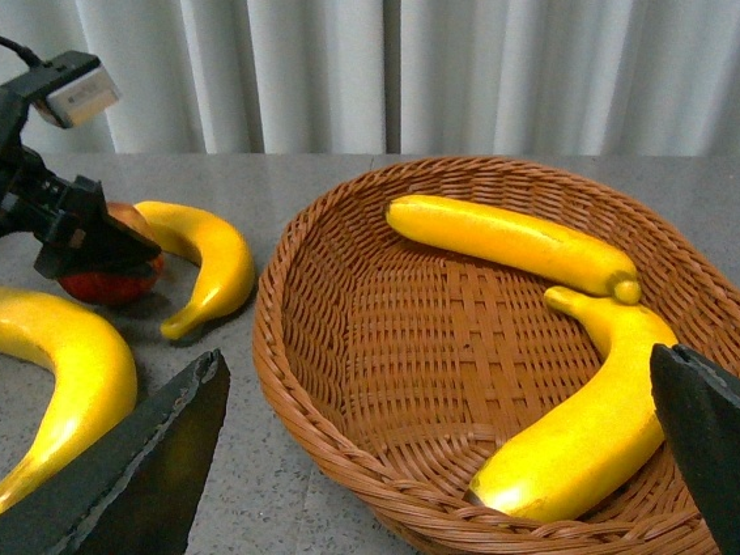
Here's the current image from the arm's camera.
**Cropping away the half of the image with the bent banana near (544, 248), which half would be kept, right or left?**
Left.

**Loading items starting from the right side of the image, is the curved banana near (35, 326) loaded after or before the bent banana near (544, 248)?**
After.

**If the camera panned left, would the apple's distance from the centre of the view grow?**
No.

**Which side should I shove the apple from, right or left, so it slides out of the frame across the more distant side edge?**
Left.

**Which side of the gripper, from the camera's view, would a correct description put the curved banana near (35, 326) on, left or right?**
Left.

